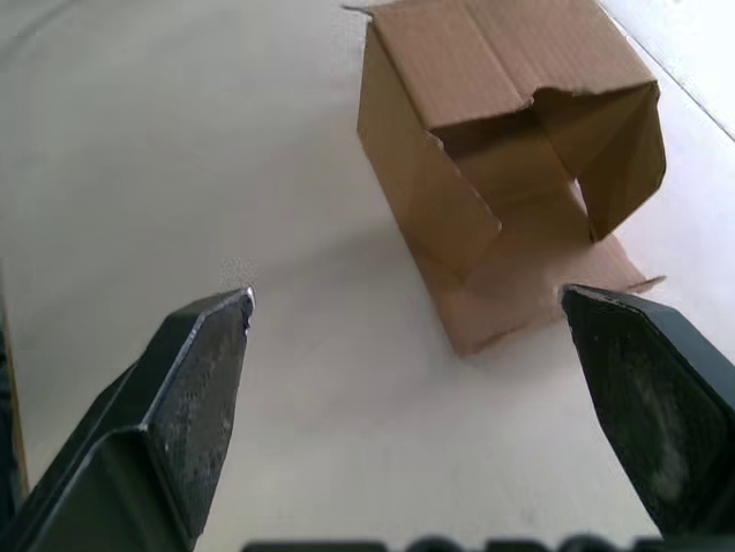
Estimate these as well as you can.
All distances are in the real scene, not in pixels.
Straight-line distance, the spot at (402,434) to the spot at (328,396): 1.2 inches.
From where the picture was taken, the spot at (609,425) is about 3.3 inches away.
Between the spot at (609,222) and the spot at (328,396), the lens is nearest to the spot at (328,396).
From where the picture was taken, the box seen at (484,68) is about 6.7 inches away.
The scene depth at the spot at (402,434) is 6.3 inches.
